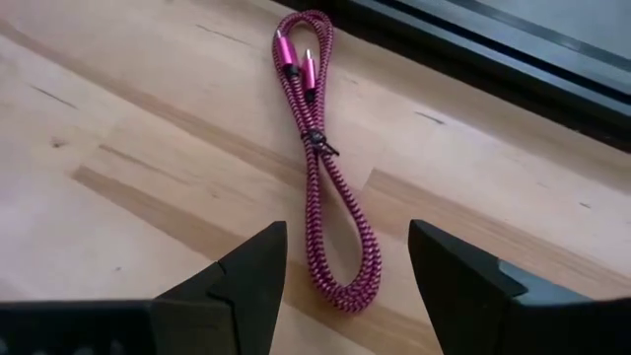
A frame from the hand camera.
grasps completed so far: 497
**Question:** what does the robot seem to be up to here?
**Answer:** it looks like the gripper is lining up to pick up the bundled cable.

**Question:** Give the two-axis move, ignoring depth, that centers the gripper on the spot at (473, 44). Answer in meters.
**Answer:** 0.069 meters to the right / 0.062 meters up

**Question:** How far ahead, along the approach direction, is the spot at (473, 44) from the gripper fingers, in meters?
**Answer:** About 0.087 meters

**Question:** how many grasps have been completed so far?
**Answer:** 497 grasps

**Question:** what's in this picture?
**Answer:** a bundled pink braided cable on a wooden surface, with open black gripper fingers near it.

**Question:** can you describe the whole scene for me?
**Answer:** a pink and black braided cable lies folded in a loop on a light wooden surface, held together with a black tie. two dark gripper fingers reach in from the bottom of the view, open on either side of the cable's lower end. part of a dark-edged object sits in the top right corner.

